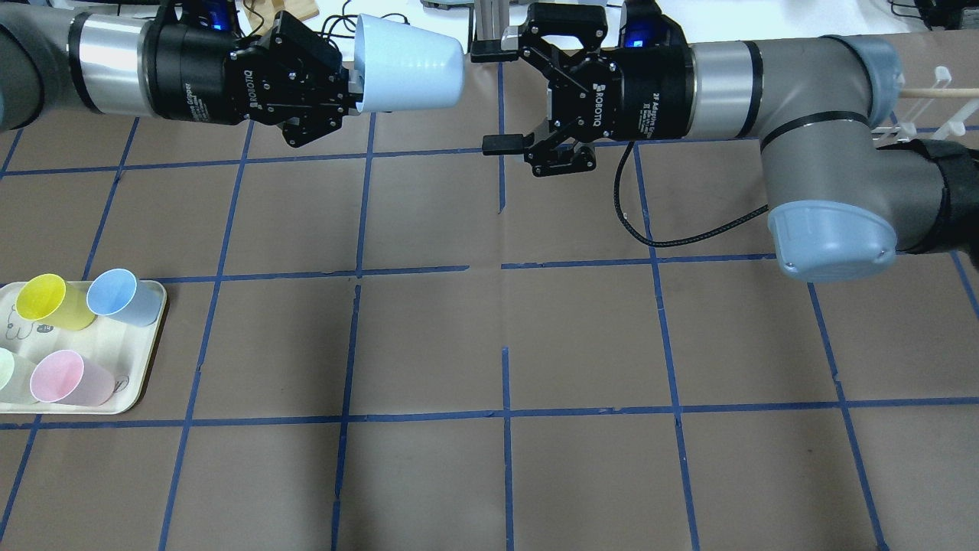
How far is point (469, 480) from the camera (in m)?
0.75
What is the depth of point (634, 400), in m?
0.79
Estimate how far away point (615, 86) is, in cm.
41.7
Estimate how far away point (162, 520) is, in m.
0.75
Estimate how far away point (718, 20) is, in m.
1.19
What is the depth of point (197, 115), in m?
0.43
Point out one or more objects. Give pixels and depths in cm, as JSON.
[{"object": "pale green plastic cup", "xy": [18, 389], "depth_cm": 77.5}, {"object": "cream plastic tray", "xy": [121, 336], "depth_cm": 86.7}, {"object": "pink plastic cup", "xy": [59, 376], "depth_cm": 80.1}]
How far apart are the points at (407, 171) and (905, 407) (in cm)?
86.4
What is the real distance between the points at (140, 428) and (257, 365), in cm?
18.8
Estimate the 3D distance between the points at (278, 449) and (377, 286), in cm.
28.4
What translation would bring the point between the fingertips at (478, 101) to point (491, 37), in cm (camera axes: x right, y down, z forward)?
1.1, -3.5, -4.5
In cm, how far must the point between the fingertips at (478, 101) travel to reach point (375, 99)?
8.8
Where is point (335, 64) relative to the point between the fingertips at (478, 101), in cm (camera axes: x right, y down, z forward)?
-11.6, -2.2, -2.6
